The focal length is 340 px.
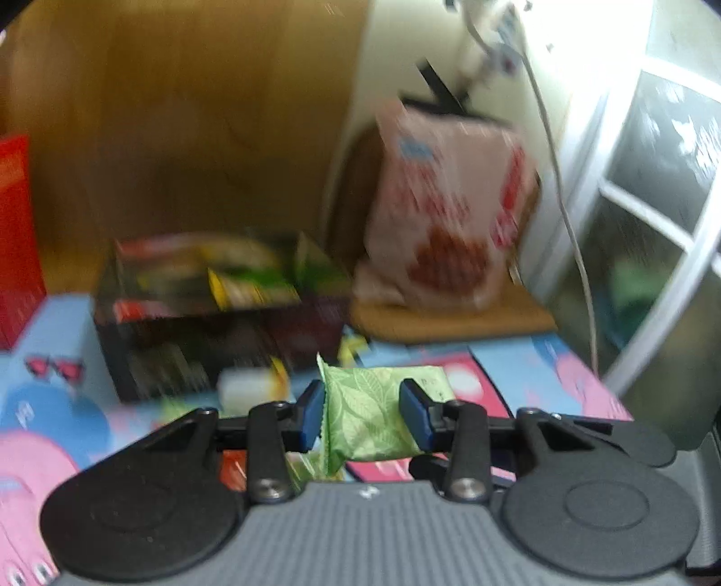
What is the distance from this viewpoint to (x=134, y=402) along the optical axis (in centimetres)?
20.4

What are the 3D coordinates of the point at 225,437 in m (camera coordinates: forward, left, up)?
(0.087, 0.042, -0.038)

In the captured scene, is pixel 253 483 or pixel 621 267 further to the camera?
pixel 621 267

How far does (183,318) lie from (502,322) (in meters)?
0.372

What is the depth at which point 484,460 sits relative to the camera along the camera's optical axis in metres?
0.070

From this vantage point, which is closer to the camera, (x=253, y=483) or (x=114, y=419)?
(x=253, y=483)

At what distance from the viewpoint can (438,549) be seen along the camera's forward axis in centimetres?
4.4

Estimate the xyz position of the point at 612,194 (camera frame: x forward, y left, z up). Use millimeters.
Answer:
(442, -421, 200)

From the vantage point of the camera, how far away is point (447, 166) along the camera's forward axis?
1.118 feet

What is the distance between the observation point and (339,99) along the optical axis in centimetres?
29.6

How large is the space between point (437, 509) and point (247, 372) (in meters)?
0.220

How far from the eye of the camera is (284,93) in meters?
0.275

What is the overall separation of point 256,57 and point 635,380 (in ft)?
2.122

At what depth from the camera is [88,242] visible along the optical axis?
0.281m

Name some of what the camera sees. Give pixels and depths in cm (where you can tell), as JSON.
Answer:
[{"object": "large pink snack bag", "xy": [446, 226], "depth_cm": 36.0}, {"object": "white jelly cup", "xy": [253, 388], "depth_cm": 21.5}, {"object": "green leaf-print snack packet", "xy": [370, 417], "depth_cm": 13.8}, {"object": "red carton", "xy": [16, 244]}, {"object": "brown mat", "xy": [451, 318], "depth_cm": 39.7}, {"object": "dark open box", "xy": [216, 316], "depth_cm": 20.7}]

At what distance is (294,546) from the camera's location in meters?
0.044

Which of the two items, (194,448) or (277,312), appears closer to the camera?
(194,448)

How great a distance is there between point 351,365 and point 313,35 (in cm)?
32.9
